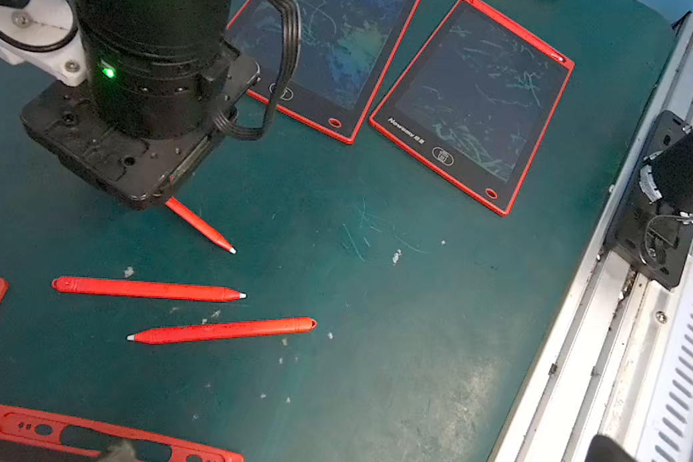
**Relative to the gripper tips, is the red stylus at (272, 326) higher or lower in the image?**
higher

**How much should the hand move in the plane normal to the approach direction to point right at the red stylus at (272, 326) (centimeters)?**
left by 5.7 cm, down by 11.8 cm

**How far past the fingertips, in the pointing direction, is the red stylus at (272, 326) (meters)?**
0.165 m

